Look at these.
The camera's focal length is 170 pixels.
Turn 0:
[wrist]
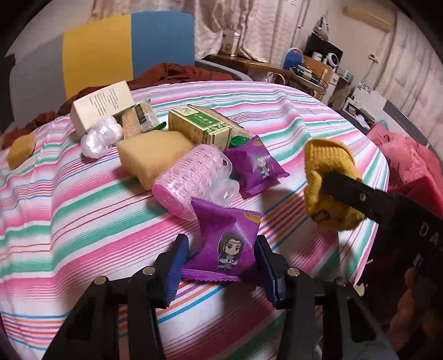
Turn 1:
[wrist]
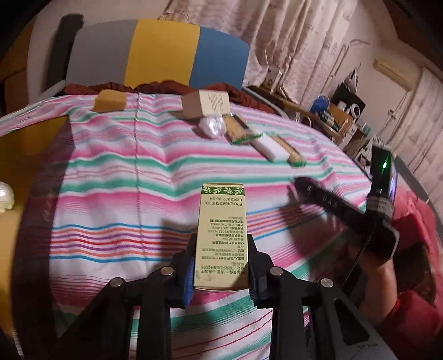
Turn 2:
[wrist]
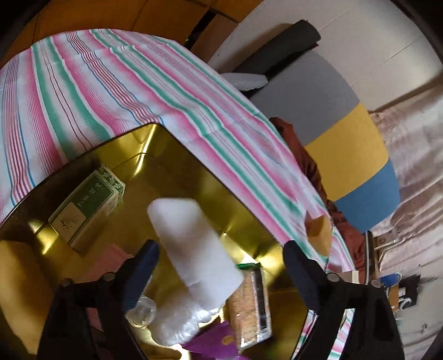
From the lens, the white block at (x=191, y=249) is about 127 mm away.
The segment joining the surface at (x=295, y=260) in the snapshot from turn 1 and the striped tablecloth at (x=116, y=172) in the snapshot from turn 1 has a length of 218 mm.
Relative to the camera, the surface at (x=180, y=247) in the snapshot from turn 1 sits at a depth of 139 mm.
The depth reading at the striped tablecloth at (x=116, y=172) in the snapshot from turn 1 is 165 mm.
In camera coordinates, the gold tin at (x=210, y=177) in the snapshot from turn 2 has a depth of 160 mm.
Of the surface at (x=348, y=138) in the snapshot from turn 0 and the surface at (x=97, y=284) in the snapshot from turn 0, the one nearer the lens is the surface at (x=97, y=284) in the snapshot from turn 0.
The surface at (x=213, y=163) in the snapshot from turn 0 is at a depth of 144 mm.
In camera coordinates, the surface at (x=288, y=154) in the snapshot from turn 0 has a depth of 233 mm.
